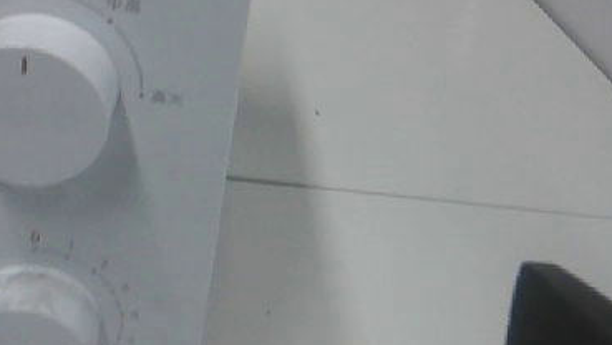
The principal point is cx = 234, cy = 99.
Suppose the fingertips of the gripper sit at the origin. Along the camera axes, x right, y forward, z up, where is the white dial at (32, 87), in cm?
[-4.4, 5.8, 3.3]
